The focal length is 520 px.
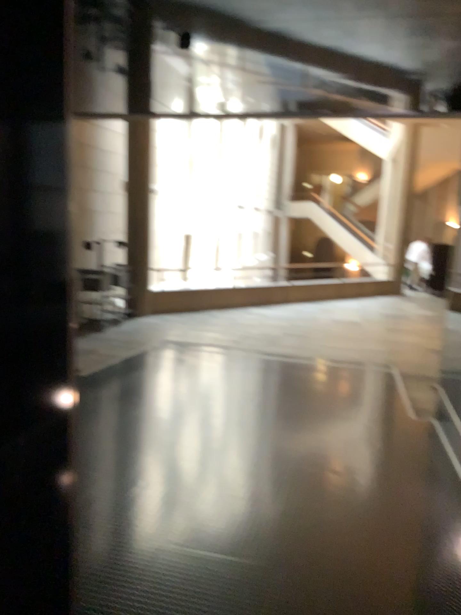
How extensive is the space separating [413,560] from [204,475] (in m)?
1.41

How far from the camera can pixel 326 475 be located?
3.59 metres

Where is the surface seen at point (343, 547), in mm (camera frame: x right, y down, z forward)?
(582, 1259, 2707)

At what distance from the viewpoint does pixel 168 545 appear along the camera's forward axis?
262cm

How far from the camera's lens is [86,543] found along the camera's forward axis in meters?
2.54

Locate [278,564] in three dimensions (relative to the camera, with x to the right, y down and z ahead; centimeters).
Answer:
(23, 125, 252)

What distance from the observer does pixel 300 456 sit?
3.90 metres

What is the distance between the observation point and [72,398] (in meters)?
1.17

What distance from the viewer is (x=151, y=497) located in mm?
3096

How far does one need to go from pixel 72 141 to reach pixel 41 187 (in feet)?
0.47

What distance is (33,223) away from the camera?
3.36ft

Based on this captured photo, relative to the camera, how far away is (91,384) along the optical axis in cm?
123

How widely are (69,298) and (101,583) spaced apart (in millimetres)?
1712

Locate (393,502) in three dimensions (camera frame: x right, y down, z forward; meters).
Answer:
(1.02, 1.24, 3.27)

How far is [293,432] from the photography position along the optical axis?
4352mm
